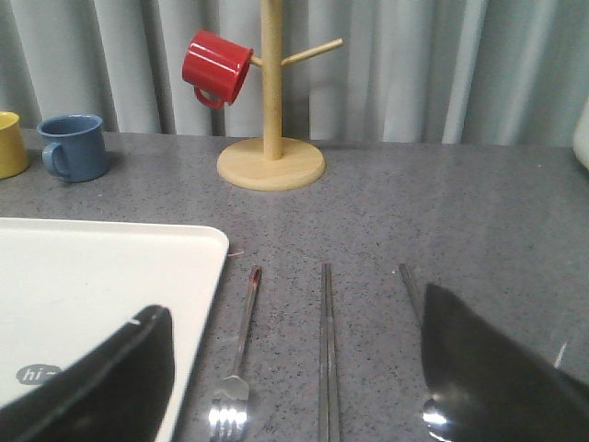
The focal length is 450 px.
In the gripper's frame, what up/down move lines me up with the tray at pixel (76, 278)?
down 13.6 cm
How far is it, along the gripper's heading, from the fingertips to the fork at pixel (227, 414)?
13.9 cm
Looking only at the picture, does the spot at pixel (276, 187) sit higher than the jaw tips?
yes
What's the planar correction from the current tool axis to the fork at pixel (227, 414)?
left 4.7 cm / down 16.3 cm
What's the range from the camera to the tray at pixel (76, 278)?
42.2 cm
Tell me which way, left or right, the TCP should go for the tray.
left
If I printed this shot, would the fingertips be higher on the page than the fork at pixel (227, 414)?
yes
